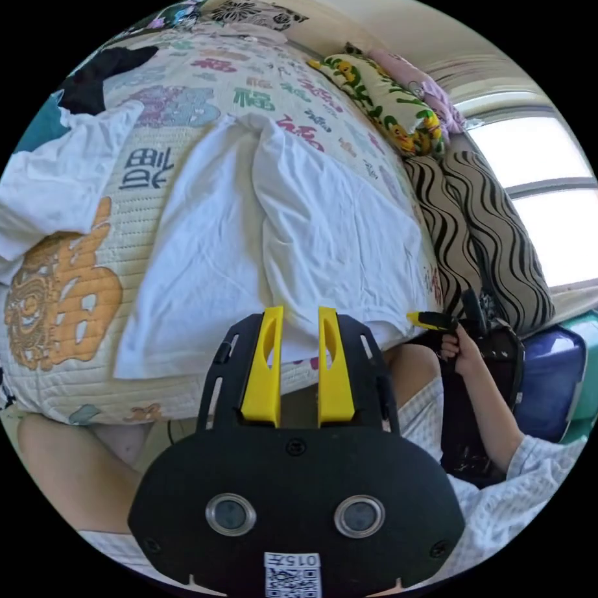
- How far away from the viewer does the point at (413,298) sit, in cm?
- around 40.0 cm
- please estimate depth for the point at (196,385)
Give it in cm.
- around 13.3 cm
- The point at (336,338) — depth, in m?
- around 0.092 m
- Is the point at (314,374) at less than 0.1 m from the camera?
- no
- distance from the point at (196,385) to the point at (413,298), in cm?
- around 46.5 cm
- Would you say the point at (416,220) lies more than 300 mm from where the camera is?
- yes
